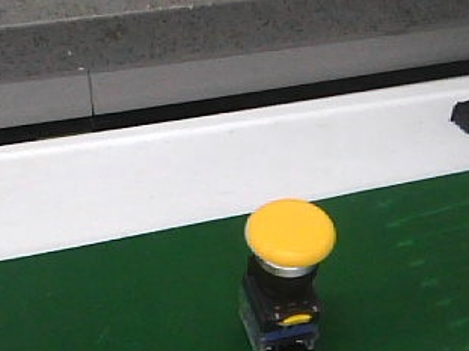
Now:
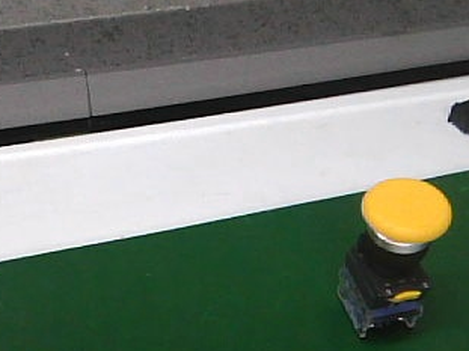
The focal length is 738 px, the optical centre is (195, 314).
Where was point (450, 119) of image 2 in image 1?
[452, 118]
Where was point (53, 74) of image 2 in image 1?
[56, 73]
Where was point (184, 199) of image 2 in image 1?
[186, 198]
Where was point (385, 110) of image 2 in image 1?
[387, 110]
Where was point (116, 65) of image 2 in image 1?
[119, 64]
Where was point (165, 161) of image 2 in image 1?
[167, 160]
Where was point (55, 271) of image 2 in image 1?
[57, 270]
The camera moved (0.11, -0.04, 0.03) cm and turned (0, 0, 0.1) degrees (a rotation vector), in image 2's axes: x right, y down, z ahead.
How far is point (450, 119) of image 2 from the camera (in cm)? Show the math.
Match in image 1: (452, 118)
Lens distortion: small
Corrected for the turn = (452, 118) rotated by (0, 0, -0.1) degrees = (452, 118)
Shift in x = 452 - 450 = 2 px, too small to triangulate
Depth by eye ≈ 58.0 cm
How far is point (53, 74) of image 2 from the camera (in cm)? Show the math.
Match in image 1: (56, 73)
Lens distortion: small
Corrected for the turn = (56, 73) rotated by (0, 0, -0.1) degrees = (56, 73)
Shift in x = 56 - 53 = 3 px, too small to triangulate
Depth by eye ≈ 52.5 cm
